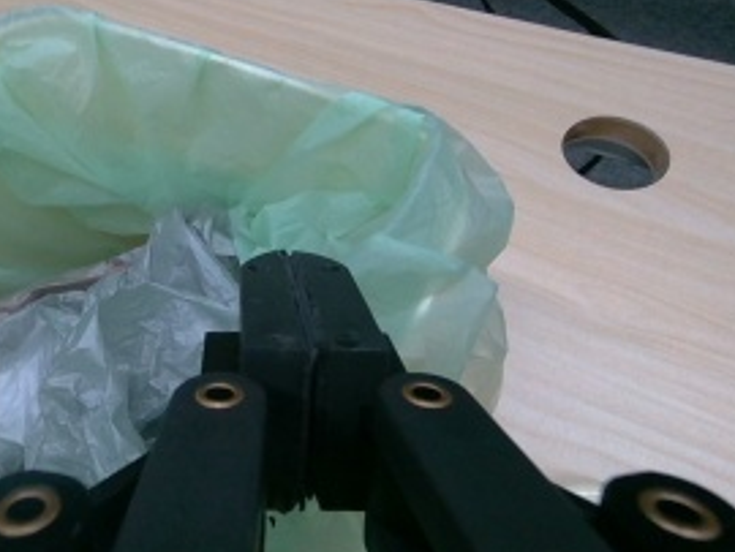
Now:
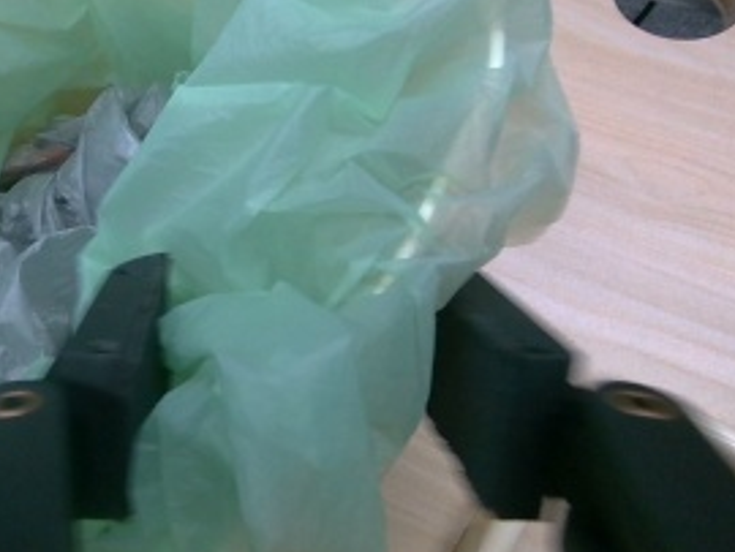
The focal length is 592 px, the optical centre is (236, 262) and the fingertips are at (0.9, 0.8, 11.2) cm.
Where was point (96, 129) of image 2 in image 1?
[162, 232]
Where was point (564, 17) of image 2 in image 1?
[524, 166]
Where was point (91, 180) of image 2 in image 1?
[154, 265]
